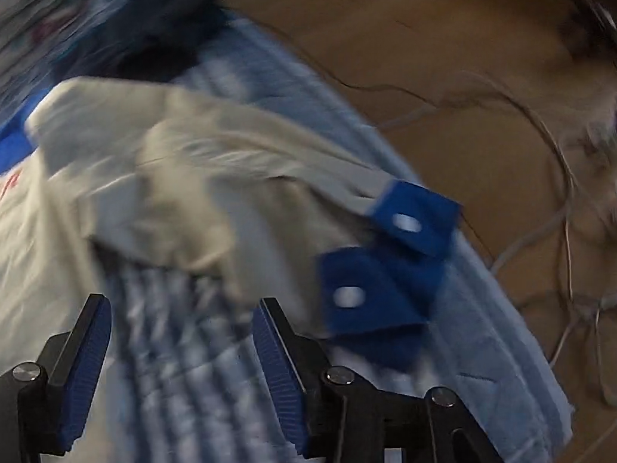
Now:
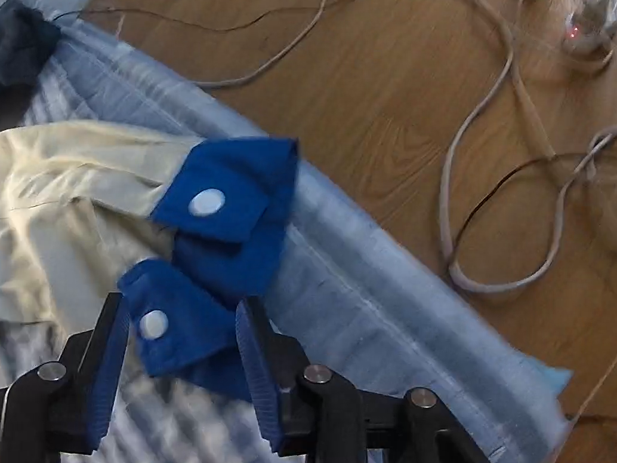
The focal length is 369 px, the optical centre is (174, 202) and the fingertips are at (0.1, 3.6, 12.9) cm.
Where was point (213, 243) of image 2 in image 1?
[408, 251]
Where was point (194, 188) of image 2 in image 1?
[395, 209]
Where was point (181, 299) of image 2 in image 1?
[378, 283]
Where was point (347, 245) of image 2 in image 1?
[482, 283]
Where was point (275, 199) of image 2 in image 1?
[442, 237]
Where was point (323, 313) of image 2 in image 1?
[461, 319]
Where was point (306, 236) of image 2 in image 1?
[456, 268]
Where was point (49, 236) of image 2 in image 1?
[234, 197]
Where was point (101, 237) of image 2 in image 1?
[310, 216]
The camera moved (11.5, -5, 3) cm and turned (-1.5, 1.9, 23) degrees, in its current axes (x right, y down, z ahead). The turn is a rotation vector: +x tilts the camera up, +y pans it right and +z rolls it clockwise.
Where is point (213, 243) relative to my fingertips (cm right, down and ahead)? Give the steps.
Match in image 1: (408, 251)
Lens distortion: too large to triangulate
Estimated depth ~ 16.0 cm
Right of the camera = (x - centre x) * depth / focal length = (213 - 174) * 16.0 / 369 = 1.7 cm
Down from the camera = (y - centre y) * depth / focal length = (243 - 202) * 16.0 / 369 = 1.8 cm
Offset = (right, down, depth) - fingertips = (1.7, 1.8, 16.0) - (0.1, 3.6, 12.9) = (1.6, -1.8, 3.1) cm
Is that point where the fingertips would close? no
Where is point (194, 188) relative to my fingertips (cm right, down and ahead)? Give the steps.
Match in image 1: (395, 209)
Lens distortion: too large to triangulate
Estimated depth ~ 17.4 cm
Right of the camera = (x - centre x) * depth / focal length = (194 - 174) * 17.4 / 369 = 0.9 cm
Down from the camera = (y - centre y) * depth / focal length = (188 - 202) * 17.4 / 369 = -0.7 cm
Offset = (right, down, depth) - fingertips = (0.9, -0.7, 17.4) - (0.1, 3.6, 12.9) = (0.8, -4.3, 4.5) cm
Is that point where the fingertips would close? no
